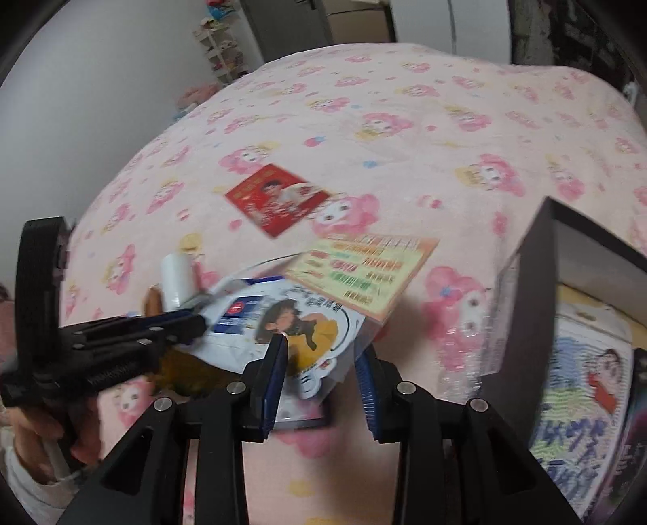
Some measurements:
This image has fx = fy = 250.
Question: Camera distance of point x=270, y=461? Measure in millimeters. Reply in plain English.
Answer: In camera coordinates, point x=270, y=461 has a depth of 157 mm.

Question: Camera distance of point x=267, y=131? Measure in millimeters. Reply in plain English.
Answer: In camera coordinates, point x=267, y=131 has a depth of 405 mm.

Question: Camera distance of point x=412, y=302? Measure in millimeters. Reply in plain English.
Answer: In camera coordinates, point x=412, y=302 has a depth of 195 mm.

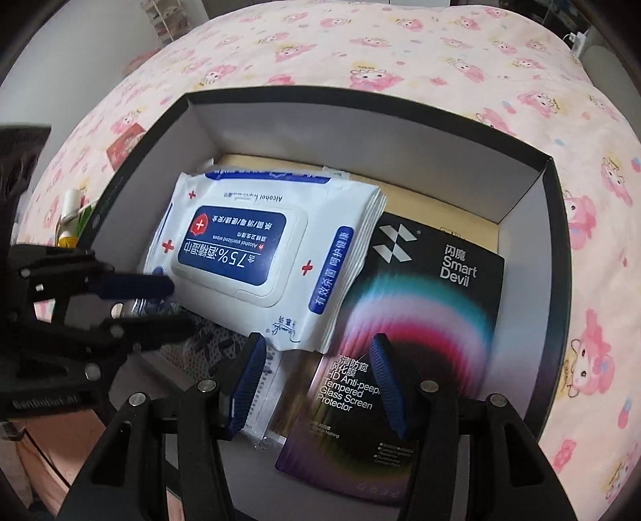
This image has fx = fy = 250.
Question: Camera distance of point x=394, y=168? Measure in millimeters. Reply in plain English.
Answer: In camera coordinates, point x=394, y=168 has a depth of 168 mm.

Question: Camera distance of point x=424, y=281? Measure in millimeters. Reply in plain English.
Answer: In camera coordinates, point x=424, y=281 has a depth of 139 mm.

Question: Camera distance of point x=242, y=451? Measure in millimeters. Reply in plain English.
Answer: In camera coordinates, point x=242, y=451 has a depth of 139 mm.

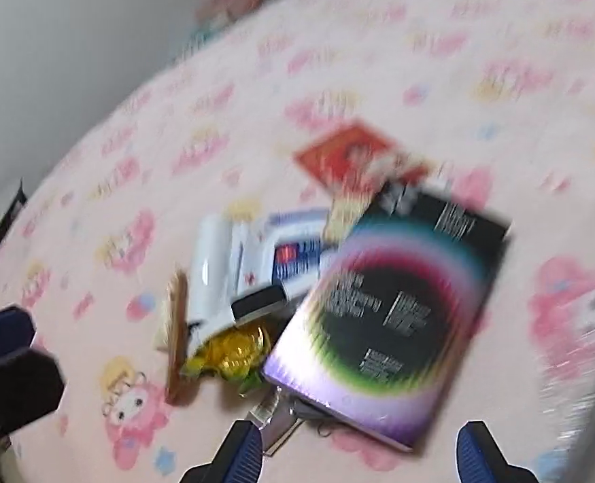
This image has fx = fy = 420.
Question: Camera distance of point x=547, y=109? Measure in millimeters. Reply in plain English.
Answer: In camera coordinates, point x=547, y=109 has a depth of 362 mm.

Question: Camera distance of point x=48, y=53? Measure in millimeters. Reply in plain English.
Answer: In camera coordinates, point x=48, y=53 has a depth of 1566 mm.

Question: Camera distance of point x=491, y=290? Measure in millimeters. Reply in plain English.
Answer: In camera coordinates, point x=491, y=290 has a depth of 260 mm.

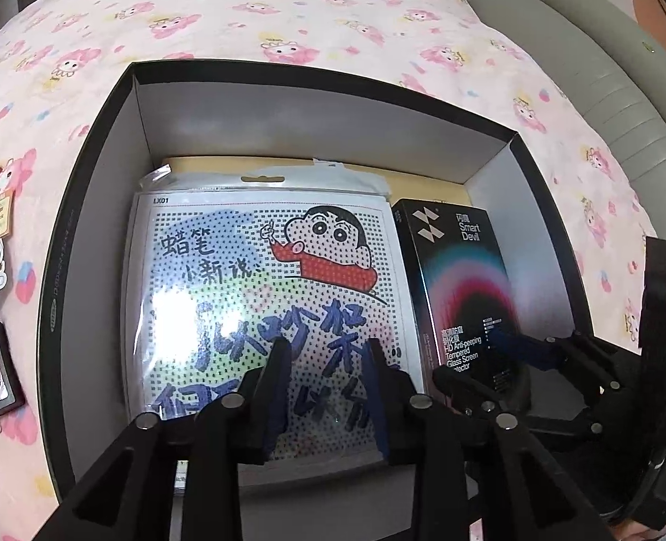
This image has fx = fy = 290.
Question: Camera distance of point x=366, y=443? Measure in millimeters. Reply in plain English.
Answer: In camera coordinates, point x=366, y=443 has a depth of 139 mm.

Question: Camera distance of point x=228, y=130? Measure in millimeters. Reply in plain English.
Answer: In camera coordinates, point x=228, y=130 has a depth of 167 mm.

Question: Camera distance of point x=130, y=314? Measure in millimeters. Reply in plain English.
Answer: In camera coordinates, point x=130, y=314 has a depth of 123 mm.

